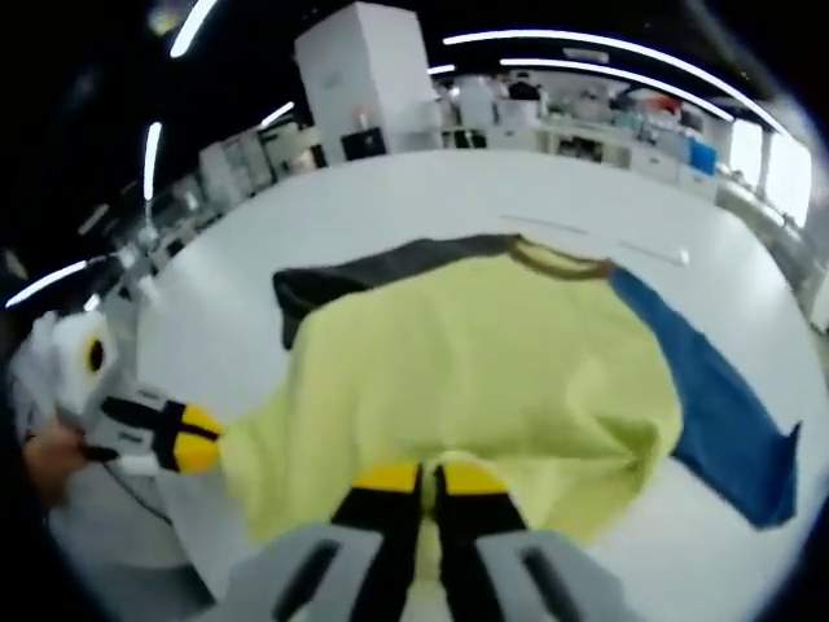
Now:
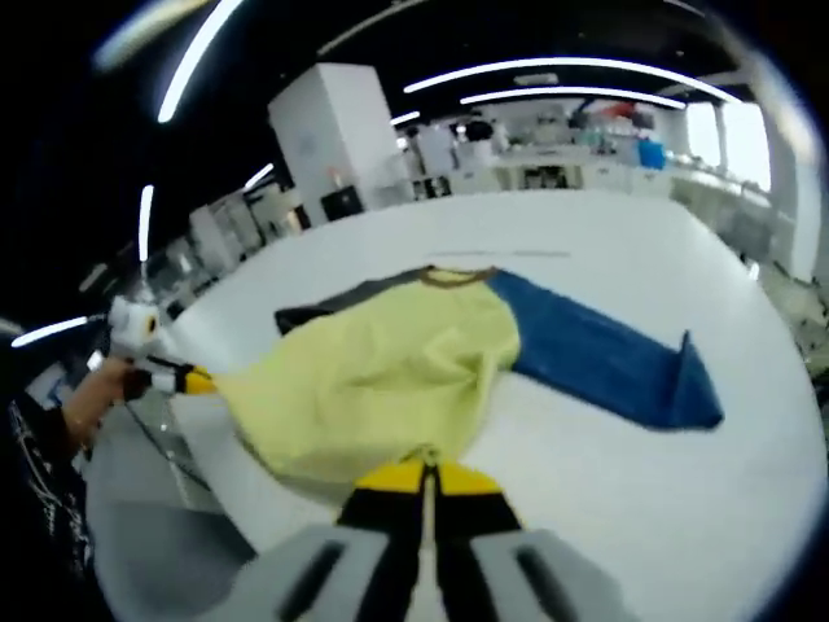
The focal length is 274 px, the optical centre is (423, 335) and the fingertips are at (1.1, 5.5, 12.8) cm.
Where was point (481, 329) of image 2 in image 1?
[633, 373]
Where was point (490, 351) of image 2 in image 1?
[656, 428]
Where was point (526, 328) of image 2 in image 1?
[681, 385]
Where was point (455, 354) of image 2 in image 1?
[604, 413]
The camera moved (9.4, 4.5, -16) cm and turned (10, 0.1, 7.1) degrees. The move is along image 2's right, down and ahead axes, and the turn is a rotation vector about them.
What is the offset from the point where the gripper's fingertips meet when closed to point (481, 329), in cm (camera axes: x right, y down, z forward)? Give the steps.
Same point in image 1: (633, 373)
Lens distortion: too large to triangulate
Depth ≈ 31.7 cm
Right of the camera = (x - centre x) × depth / focal length = (481 - 423) × 31.7 / 274 = 6.7 cm
Down from the camera = (y - centre y) × depth / focal length = (329 - 335) × 31.7 / 274 = -0.7 cm
From the fingertips = (right, down, depth) - fingertips = (6.7, -0.7, 31.7) - (1.1, 5.5, 12.8) = (5.6, -6.2, 18.9) cm
Is that point where the fingertips would close? no
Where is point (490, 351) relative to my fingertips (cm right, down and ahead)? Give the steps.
Same point in image 1: (656, 428)
Lens distortion: too large to triangulate
Depth ≈ 27.8 cm
Right of the camera = (x - centre x) × depth / focal length = (490 - 423) × 27.8 / 274 = 6.8 cm
Down from the camera = (y - centre y) × depth / focal length = (351 - 335) × 27.8 / 274 = 1.6 cm
From the fingertips = (right, down, depth) - fingertips = (6.8, 1.6, 27.8) - (1.1, 5.5, 12.8) = (5.7, -3.9, 15.0) cm
Is that point where the fingertips would close? no
